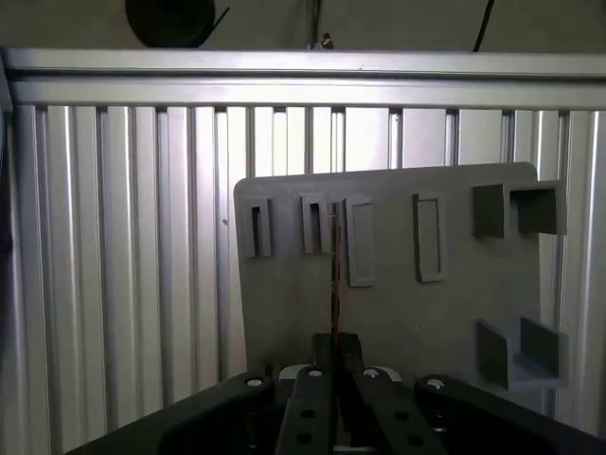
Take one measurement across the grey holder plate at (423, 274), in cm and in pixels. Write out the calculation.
Physical size ≈ 20.5 cm
Edge pixels: (241, 289), (538, 273)
Size in pixels = √((538 − 241)² + (289 − 273)²) = 297 px
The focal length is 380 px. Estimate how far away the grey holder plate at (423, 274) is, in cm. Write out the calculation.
Depth = focal length × physical size / size in pixels = 380 × 20.5 / 297 = 26.2 cm
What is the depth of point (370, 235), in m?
0.246
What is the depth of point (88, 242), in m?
0.253
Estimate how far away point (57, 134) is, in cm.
24.7
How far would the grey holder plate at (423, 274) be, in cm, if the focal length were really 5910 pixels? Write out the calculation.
Depth = focal length × physical size / size in pixels = 5910 × 20.5 / 297 = 407.9 cm
